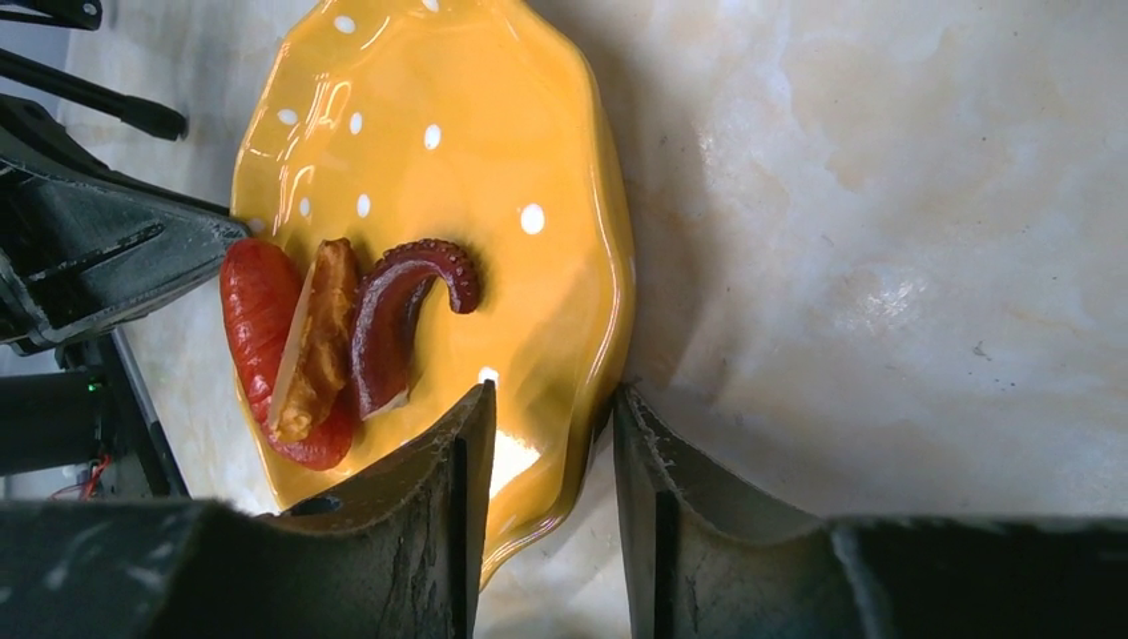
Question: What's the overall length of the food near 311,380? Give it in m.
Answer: I'd put the food near 311,380 at 0.068 m.

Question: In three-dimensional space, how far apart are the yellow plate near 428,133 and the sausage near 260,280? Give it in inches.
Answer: Approximately 3.4 in.

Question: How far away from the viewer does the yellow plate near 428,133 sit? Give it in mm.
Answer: Somewhere near 181 mm.

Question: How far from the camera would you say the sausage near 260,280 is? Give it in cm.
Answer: It's roughly 20.8 cm from the lens.

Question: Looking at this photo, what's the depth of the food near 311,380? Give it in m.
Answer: It's roughly 0.182 m from the lens.

